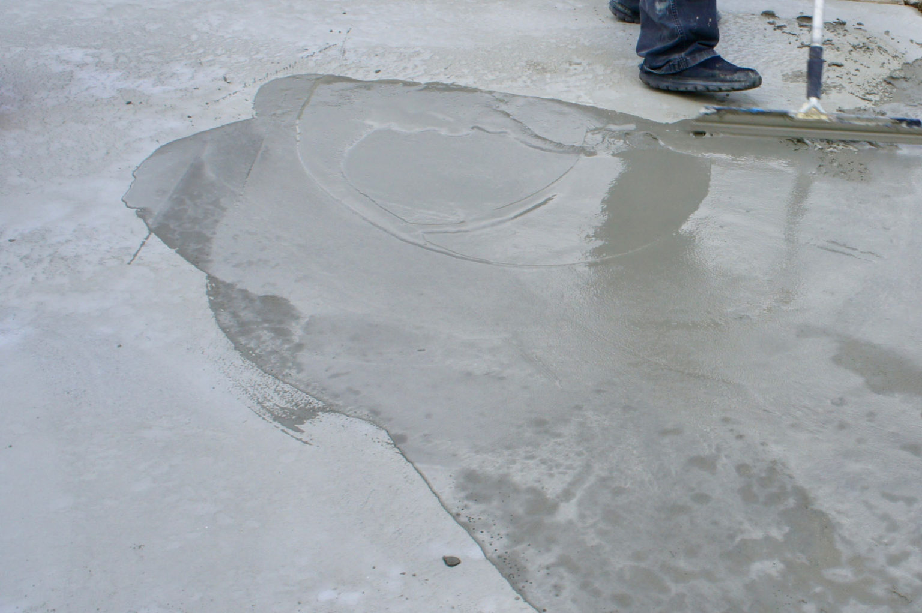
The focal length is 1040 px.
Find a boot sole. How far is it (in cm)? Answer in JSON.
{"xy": [696, 84], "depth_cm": 250.9}
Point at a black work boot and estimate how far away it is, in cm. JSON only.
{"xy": [703, 77], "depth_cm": 250.8}
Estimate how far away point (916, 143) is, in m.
2.305
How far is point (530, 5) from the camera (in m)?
3.004
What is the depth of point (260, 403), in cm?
171.2
